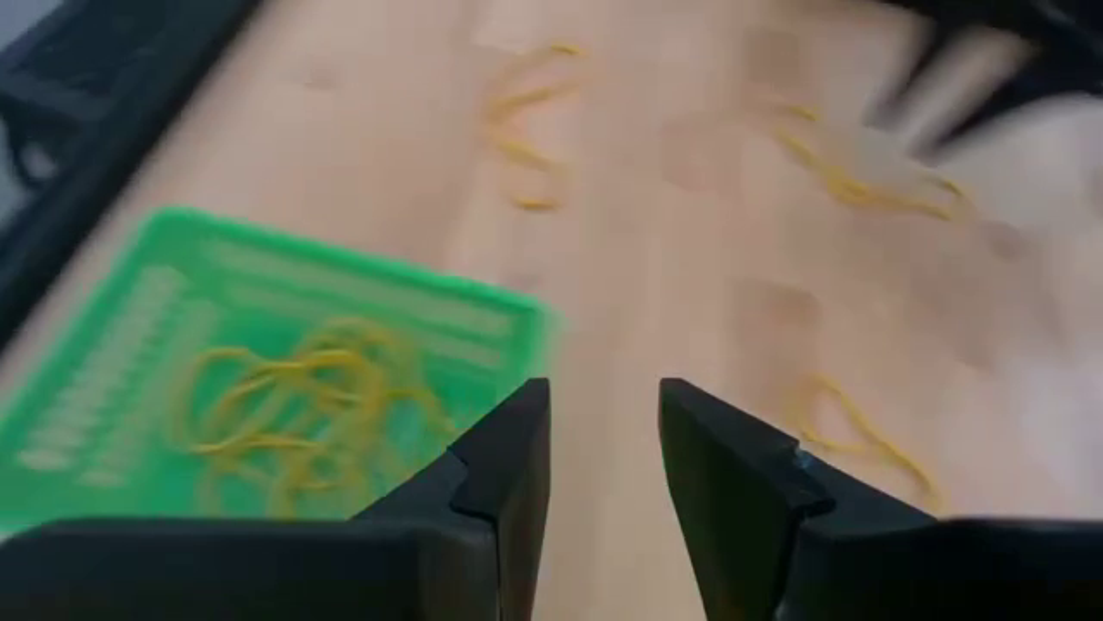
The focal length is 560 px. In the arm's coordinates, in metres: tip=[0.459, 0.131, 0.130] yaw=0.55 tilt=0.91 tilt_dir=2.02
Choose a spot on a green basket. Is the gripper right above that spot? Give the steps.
Green basket: pixel (219, 283)
Spot straight below the gripper: (542, 535)
Error right in the picture ≈ -0.134 m
Error up in the picture ≈ 0.087 m
Picture right, in the arm's axes = (cos(yaw), sin(yaw)) = (cos(0.55), sin(0.55)) = (0.853, 0.523)
Picture up, in the arm's axes = (-sin(yaw), cos(yaw)) = (-0.523, 0.853)
Move = error right · picture right + error up · picture up = -0.134 · (0.853, 0.523) + 0.087 · (-0.523, 0.853) = (-0.160, 0.004) m
Target = tip + move = (0.459, 0.131) + (-0.160, 0.004) = (0.299, 0.135) m
Length of the move = √((-0.160)² + 0.004²) = 0.160 m
Lined up (within 0.02 m)? 0.160 ≥ 0.02, so no
